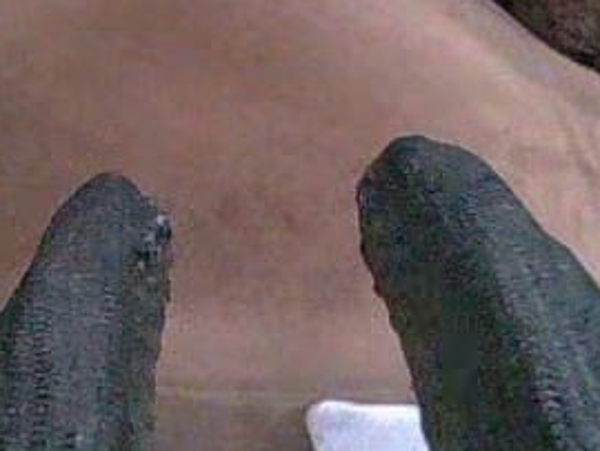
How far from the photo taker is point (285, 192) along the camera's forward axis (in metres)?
0.56

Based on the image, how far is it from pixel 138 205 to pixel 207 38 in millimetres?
564

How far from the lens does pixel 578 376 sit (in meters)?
0.07

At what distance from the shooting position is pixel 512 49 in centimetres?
73.6

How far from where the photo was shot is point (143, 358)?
0.253 feet

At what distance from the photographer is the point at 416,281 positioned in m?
0.08

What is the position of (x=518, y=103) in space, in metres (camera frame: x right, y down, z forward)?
(0.156, -0.089, 0.670)

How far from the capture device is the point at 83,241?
3.28 inches

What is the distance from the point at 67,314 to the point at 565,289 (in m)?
0.04

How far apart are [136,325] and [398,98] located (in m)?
0.57

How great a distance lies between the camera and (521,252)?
0.08 meters

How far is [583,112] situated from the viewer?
0.69m

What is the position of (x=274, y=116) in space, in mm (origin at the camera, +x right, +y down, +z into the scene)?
(-18, -72, 596)

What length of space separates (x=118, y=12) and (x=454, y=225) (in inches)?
24.06

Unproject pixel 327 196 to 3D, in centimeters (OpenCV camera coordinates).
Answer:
(1.6, -1.8, 56.4)

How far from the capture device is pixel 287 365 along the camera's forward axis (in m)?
0.52
